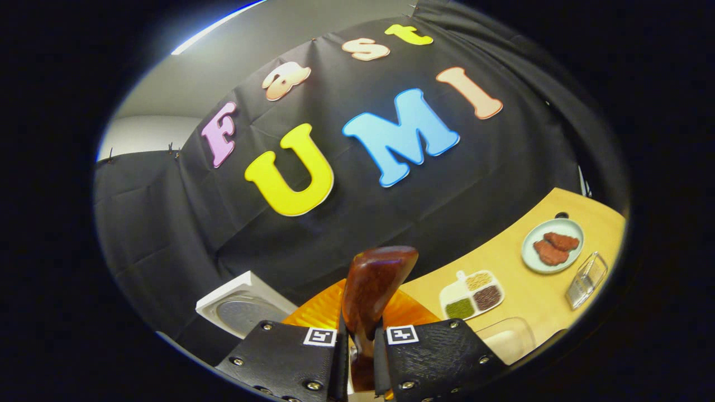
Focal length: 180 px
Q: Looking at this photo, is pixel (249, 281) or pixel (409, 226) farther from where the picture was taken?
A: pixel (409, 226)
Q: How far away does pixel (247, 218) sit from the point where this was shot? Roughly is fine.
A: 26 inches
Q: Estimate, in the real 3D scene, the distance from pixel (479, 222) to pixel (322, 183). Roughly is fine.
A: 24 inches
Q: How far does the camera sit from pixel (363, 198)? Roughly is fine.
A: 24 inches
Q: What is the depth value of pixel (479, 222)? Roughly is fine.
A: 23 inches
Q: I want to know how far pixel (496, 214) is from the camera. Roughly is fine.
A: 22 inches
